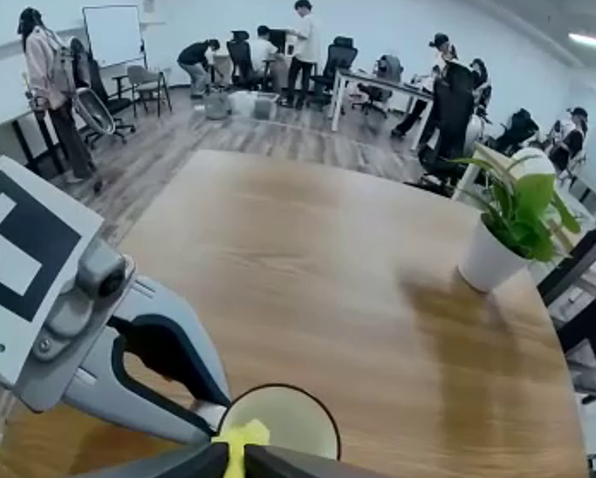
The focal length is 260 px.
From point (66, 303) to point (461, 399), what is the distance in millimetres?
409

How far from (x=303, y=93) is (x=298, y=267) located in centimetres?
499.5

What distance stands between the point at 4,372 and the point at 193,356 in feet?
0.385

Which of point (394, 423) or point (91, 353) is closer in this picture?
point (91, 353)

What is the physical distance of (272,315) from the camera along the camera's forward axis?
12.36 inches

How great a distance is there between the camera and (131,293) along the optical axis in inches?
5.73

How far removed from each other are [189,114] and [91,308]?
4391 millimetres

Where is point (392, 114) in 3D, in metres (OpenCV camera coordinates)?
(1.880, -2.478, 5.221)

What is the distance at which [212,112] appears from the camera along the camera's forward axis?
3650mm

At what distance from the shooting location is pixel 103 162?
7.806ft

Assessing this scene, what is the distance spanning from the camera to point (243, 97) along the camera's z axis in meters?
3.682

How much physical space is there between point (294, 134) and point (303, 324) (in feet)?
11.195

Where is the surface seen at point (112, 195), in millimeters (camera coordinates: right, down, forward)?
(-1522, -460, 1899)

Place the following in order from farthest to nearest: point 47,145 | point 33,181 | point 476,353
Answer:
point 47,145, point 476,353, point 33,181

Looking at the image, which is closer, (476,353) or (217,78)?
(476,353)

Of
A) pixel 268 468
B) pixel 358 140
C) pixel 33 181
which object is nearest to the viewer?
pixel 268 468

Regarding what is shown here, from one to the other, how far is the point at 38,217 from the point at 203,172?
52.1 cm

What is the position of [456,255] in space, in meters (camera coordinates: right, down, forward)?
(0.314, 0.018, 0.506)

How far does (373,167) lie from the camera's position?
9.759 ft

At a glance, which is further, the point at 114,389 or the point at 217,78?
the point at 217,78

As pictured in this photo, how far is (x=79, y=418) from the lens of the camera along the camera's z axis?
15.9 cm

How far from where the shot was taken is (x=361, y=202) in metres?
0.578

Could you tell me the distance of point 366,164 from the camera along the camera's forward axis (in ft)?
9.932
